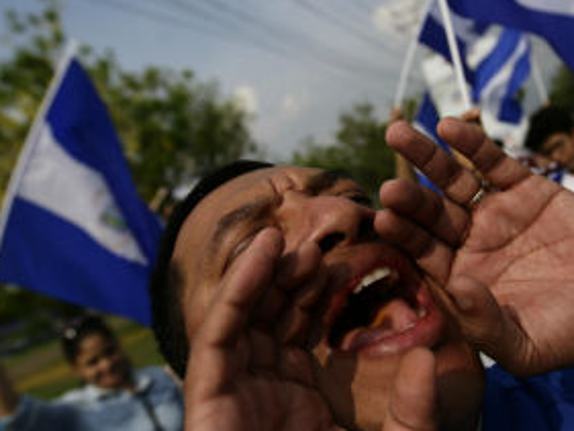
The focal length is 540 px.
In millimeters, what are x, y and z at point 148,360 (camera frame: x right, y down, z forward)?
(-3689, 3994, 15775)

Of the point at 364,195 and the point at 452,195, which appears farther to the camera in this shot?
the point at 364,195

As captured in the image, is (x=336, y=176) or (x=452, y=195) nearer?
(x=452, y=195)

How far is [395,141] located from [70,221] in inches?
113

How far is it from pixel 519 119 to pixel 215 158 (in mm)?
20699

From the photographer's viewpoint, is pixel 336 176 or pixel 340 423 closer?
pixel 340 423

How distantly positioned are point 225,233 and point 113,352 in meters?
2.78

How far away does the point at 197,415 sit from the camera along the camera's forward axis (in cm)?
98

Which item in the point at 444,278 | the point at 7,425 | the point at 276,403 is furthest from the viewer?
the point at 7,425

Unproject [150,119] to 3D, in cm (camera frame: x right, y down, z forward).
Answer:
(-422, -309, 1816)

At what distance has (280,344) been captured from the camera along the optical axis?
123cm

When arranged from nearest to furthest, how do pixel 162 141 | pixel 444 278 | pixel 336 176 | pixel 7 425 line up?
pixel 444 278, pixel 336 176, pixel 7 425, pixel 162 141

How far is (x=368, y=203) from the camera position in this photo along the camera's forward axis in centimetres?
169

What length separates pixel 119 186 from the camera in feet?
12.3

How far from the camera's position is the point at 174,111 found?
756 inches

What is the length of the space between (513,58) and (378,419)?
4.58 meters

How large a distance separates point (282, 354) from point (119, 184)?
2801mm

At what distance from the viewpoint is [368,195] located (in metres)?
1.72

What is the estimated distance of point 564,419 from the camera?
124 cm

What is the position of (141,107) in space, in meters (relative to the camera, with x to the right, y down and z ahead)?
(-4.45, -3.47, 18.08)

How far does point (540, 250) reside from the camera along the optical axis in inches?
55.0

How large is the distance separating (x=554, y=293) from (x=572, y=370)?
0.28 metres

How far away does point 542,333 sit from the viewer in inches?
48.5
